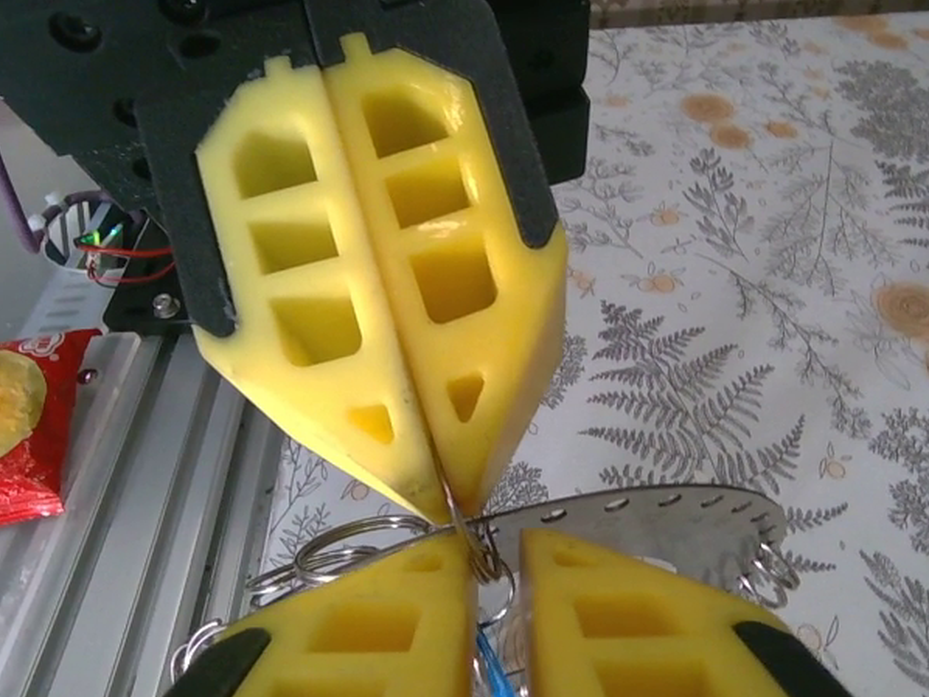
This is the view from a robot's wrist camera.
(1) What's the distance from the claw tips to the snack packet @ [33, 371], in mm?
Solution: I'd put it at 273 mm.
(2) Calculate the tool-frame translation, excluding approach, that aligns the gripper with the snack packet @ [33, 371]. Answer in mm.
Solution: It's 207 mm left and 60 mm down.
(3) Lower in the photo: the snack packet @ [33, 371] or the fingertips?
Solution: In the photo, the fingertips appear lower than the snack packet @ [33, 371].
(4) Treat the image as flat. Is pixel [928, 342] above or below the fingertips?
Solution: In the image, pixel [928, 342] is above the fingertips.
